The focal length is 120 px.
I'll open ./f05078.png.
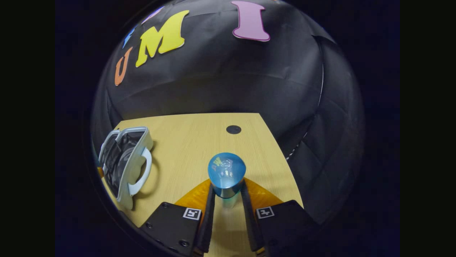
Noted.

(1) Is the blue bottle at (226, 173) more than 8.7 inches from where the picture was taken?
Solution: Nope.
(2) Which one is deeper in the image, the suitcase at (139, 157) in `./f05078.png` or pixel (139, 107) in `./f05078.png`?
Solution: Pixel (139, 107) in `./f05078.png`.
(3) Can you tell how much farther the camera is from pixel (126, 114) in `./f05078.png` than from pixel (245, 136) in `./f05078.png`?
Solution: Approx. 5.5 inches.
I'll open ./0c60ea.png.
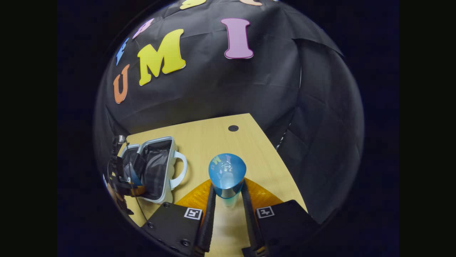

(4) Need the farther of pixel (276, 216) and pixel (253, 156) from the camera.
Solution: Pixel (253, 156).
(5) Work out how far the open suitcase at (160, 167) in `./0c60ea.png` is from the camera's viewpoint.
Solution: Approx. 15.7 inches.
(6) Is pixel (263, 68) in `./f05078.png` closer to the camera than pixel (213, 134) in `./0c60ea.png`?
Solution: Yep.
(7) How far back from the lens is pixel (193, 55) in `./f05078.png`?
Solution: Approx. 16.7 inches.
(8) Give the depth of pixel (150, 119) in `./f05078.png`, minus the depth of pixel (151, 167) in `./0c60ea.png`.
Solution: 4.9 inches.
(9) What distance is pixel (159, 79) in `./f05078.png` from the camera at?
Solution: Approx. 19.0 inches.
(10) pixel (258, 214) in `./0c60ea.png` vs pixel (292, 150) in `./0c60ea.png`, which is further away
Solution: Pixel (292, 150) in `./0c60ea.png`.
